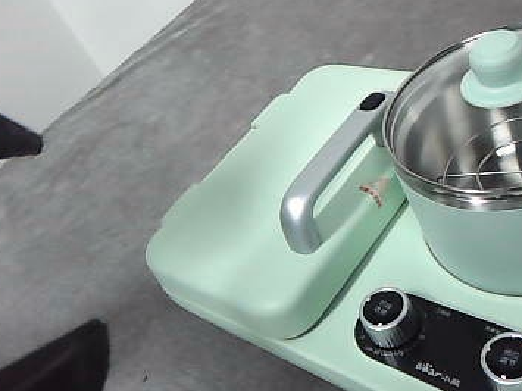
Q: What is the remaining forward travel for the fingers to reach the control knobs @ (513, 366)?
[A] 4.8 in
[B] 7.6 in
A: [B] 7.6 in
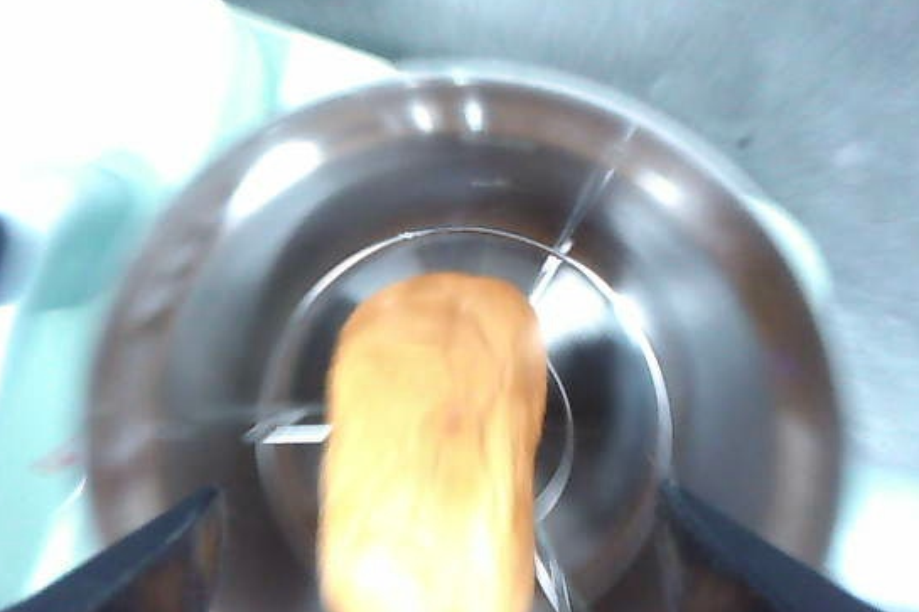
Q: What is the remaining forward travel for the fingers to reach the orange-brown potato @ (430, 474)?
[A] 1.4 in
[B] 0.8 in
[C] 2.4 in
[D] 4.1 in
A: [A] 1.4 in
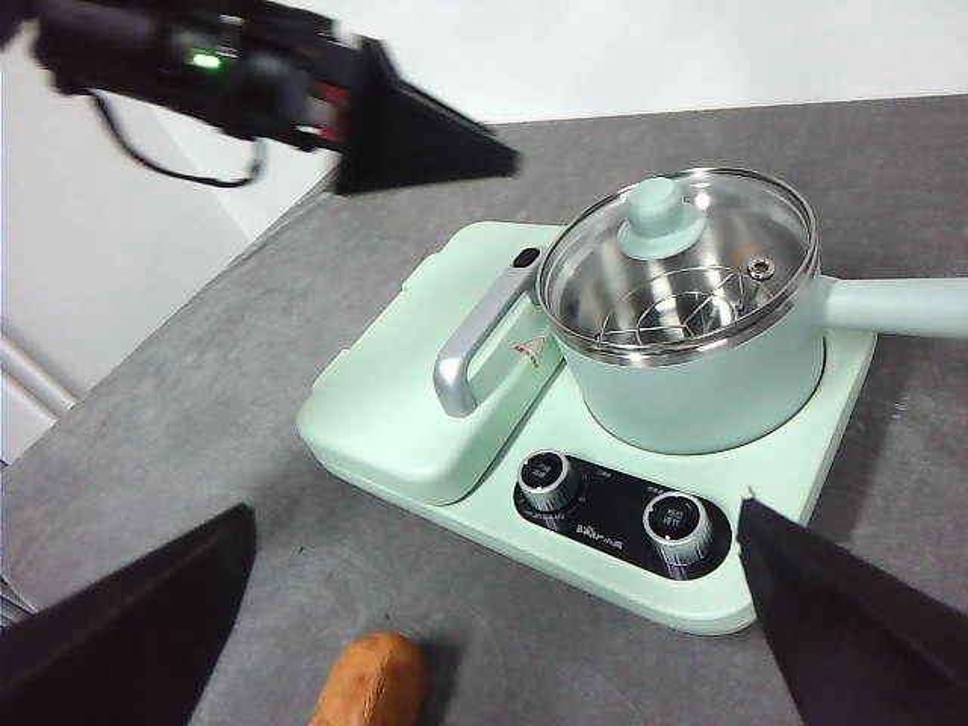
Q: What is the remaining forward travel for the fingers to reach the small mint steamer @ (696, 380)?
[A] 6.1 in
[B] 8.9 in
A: [B] 8.9 in
